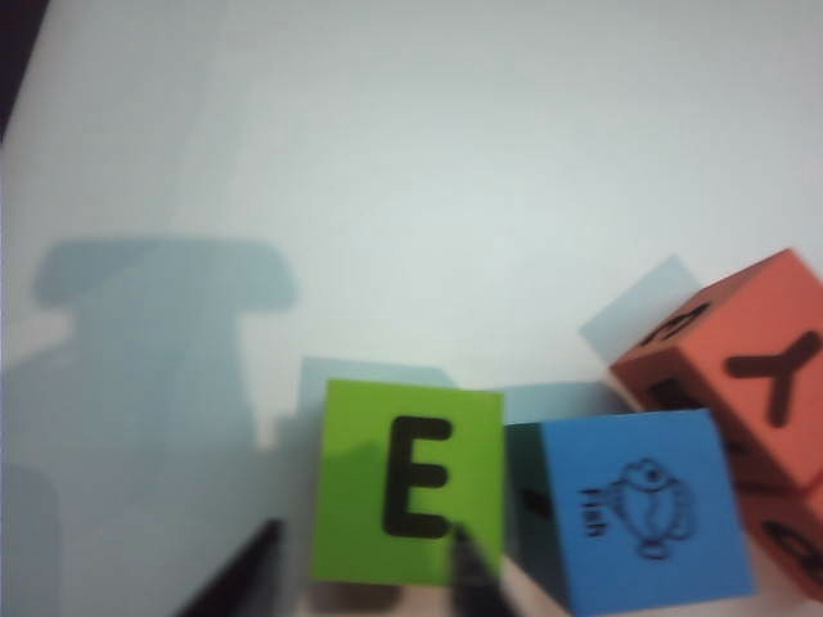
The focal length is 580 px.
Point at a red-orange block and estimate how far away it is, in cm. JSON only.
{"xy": [738, 352], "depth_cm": 16.9}
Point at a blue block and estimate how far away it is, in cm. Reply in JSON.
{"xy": [644, 530], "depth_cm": 15.6}
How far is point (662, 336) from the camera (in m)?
0.196
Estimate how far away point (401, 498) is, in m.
0.154
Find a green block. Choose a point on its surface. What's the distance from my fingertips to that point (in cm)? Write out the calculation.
Where the fingertips would meet: at (365, 544), depth ≈ 9.5 cm
Green block: at (439, 436), depth ≈ 15.8 cm
Forward = object depth - fingertip depth = 15.8 - 9.5 = 6.3 cm
Right of the fingertips ≈ 1.4 cm
Down from the fingertips ≈ -0.4 cm
Straight-line distance = sqrt(forward^2 + right^2 + down^2) = sqrt(6.3^2 + 1.4^2 + (-0.4)^2) = 6.5 cm
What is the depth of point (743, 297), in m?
0.173
